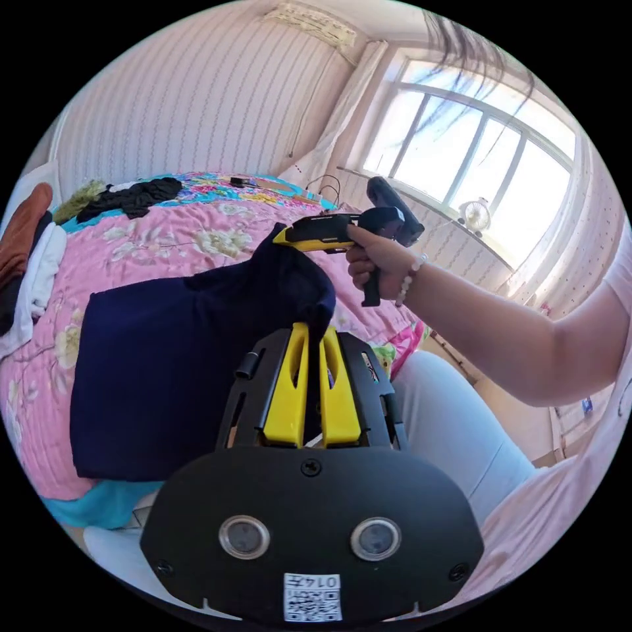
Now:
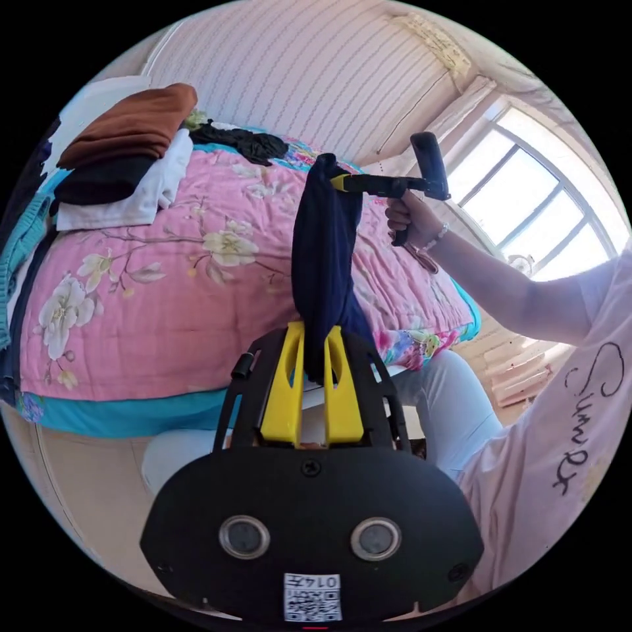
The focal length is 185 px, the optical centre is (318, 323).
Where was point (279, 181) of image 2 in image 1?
[150, 227]
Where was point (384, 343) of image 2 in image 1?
hidden
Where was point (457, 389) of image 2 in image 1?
[438, 417]
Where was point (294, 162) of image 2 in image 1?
[187, 197]
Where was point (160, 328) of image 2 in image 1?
out of view
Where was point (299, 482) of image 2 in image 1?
on the gripper
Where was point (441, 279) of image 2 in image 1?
hidden
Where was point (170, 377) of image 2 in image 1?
out of view
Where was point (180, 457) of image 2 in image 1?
out of view
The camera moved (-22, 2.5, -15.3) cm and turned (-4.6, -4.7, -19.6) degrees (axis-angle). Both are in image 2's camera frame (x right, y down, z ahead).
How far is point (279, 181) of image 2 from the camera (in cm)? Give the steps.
Match in image 1: (150, 227)
Lens distortion: too large to triangulate
Depth by eye ≈ 54.8 cm
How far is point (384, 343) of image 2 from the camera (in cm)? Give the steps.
Match in image 1: hidden, so can't triangulate
Depth by eye ≈ 40.0 cm
